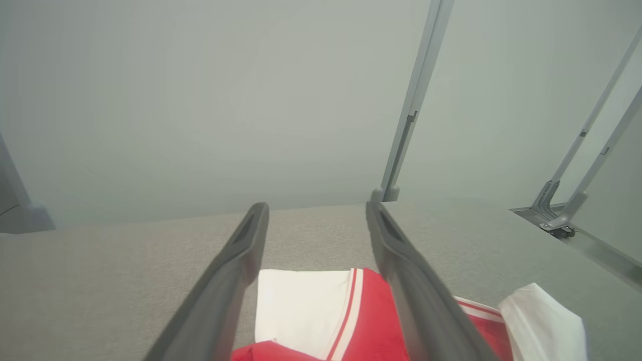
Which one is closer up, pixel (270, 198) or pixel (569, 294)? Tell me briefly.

Closer: pixel (569, 294)

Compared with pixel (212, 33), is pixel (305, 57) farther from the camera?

Yes.

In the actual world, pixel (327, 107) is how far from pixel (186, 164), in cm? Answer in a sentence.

It's about 39.8 cm.

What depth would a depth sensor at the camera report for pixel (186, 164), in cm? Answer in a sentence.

The depth is 62.8 cm.

